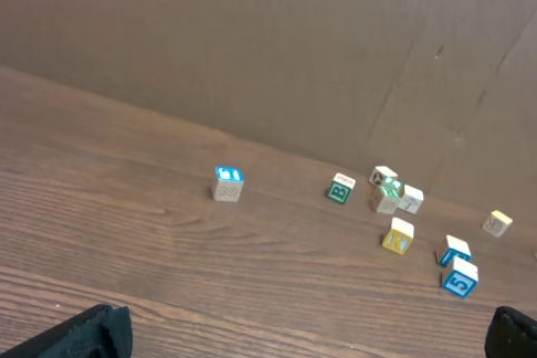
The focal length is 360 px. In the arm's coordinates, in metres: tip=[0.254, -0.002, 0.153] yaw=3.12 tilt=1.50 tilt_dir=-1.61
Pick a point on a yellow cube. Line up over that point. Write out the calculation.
Yellow cube: pixel (400, 235)
Where the gripper would land: below the picture
Gap right in the picture ≈ 0.184 m
Gap up in the picture ≈ 0.297 m
Picture right, in the arm's axes = (cos(yaw), sin(yaw)) = (cos(3.12), sin(3.12)) = (-1.000, 0.022)
Picture up, in the arm's axes = (-sin(yaw), cos(yaw)) = (-0.022, -1.000)
Move = gap right × picture right + gap up × picture up = 0.184 × (-1.000, 0.022) + 0.297 × (-0.022, -1.000) = (-0.191, -0.293) m
Goal = tip + move = (0.254, -0.002) + (-0.191, -0.293) = (0.063, -0.295) m
Distance to move = √((-0.191)² + (-0.293)²) = 0.350 m
Lined up to begin with (within 0.02 m)? 0.350 ≥ 0.02, so no
